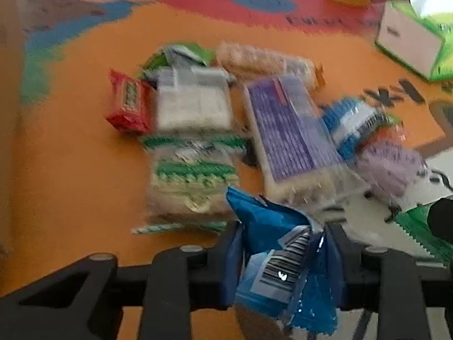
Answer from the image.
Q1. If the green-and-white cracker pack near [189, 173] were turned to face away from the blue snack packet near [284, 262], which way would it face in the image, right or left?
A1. Left

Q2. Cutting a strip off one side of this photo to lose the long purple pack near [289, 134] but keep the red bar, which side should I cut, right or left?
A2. Right

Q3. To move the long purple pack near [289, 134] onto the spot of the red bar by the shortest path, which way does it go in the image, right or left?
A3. Left

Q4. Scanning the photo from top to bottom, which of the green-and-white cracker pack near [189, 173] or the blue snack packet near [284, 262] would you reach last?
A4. The blue snack packet

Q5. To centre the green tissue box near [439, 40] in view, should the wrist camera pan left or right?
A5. Right

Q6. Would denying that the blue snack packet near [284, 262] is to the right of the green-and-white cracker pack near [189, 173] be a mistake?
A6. Yes

